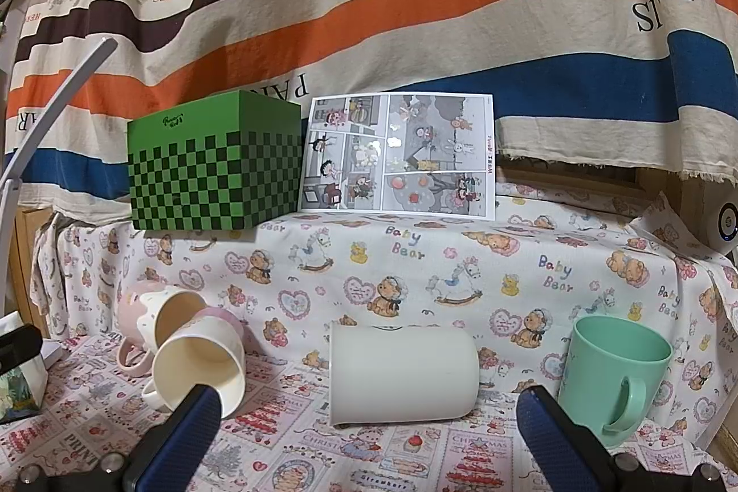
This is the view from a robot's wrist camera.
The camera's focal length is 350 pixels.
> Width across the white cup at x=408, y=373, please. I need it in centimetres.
Around 7.1 cm
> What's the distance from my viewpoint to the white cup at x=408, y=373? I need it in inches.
Around 9.4 in
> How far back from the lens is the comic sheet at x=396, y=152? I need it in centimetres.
Around 37.8 cm
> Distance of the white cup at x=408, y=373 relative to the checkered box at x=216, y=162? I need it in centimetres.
Around 25.0 cm
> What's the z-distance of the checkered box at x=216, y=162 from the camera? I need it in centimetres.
Around 28.9 cm
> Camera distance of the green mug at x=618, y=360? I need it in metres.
Around 0.191 m
